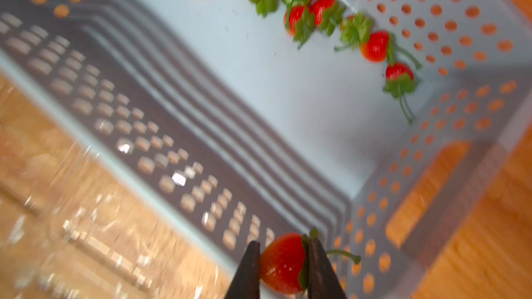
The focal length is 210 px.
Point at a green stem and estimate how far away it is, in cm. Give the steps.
Pixel: (403, 51)
Edges: (397, 45), (420, 68)
Span in pixels = √((420 - 397)² + (68 - 45)²) = 33 px
Physical span ≈ 2.9 cm
Depth = focal length × physical span / span in pixels = 210 × 2.9 / 33 = 18.5 cm
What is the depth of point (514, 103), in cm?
13.1
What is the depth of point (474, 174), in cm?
12.1
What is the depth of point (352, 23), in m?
0.183
